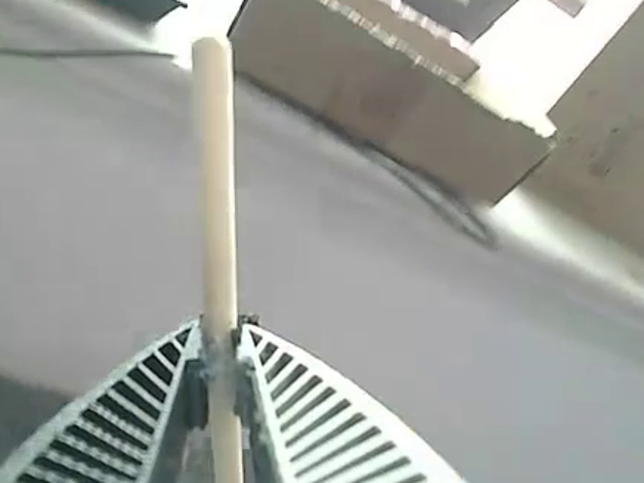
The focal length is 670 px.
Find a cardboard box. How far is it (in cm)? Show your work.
Pixel: (359, 74)
Edges: (246, 5), (536, 163)
Size in the image = sqrt((536 - 246)**2 + (163 - 5)**2) = 330 px
Actual size ~ 17.4 cm
Distance from the camera = focal length * actual size / size in the image = 670 * 17.4 / 330 = 35.3 cm
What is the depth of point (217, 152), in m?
0.12
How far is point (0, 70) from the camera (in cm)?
36.1
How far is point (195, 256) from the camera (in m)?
0.44
